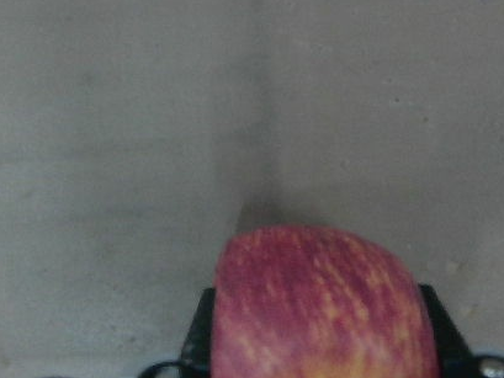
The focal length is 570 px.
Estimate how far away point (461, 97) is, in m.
0.15
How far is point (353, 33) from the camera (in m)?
0.15
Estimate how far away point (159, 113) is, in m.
0.16
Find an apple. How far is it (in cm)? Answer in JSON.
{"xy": [322, 328], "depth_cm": 11.3}
